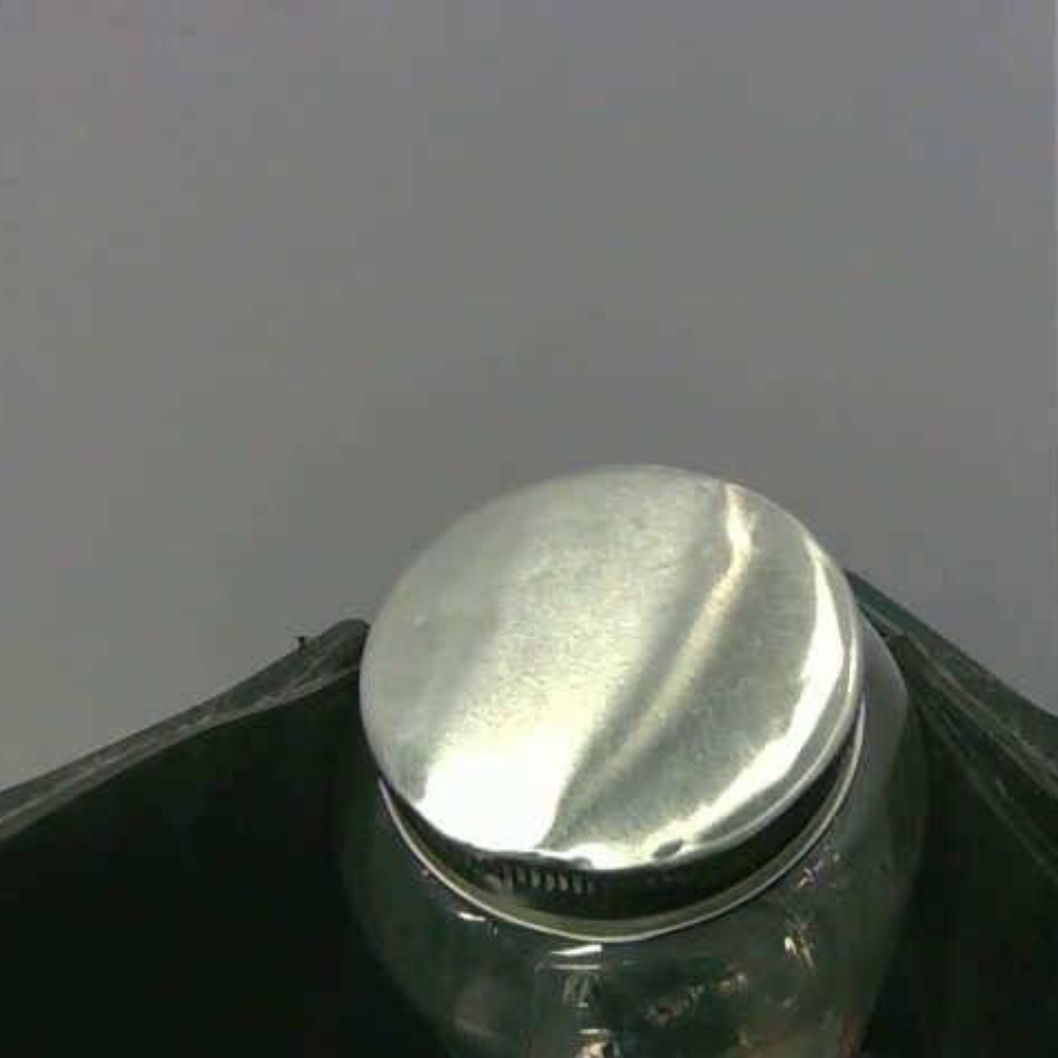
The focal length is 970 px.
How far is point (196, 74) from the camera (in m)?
0.268
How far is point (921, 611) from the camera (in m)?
0.497
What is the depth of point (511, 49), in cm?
30.0
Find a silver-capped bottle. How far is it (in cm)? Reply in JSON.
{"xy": [635, 815], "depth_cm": 9.3}
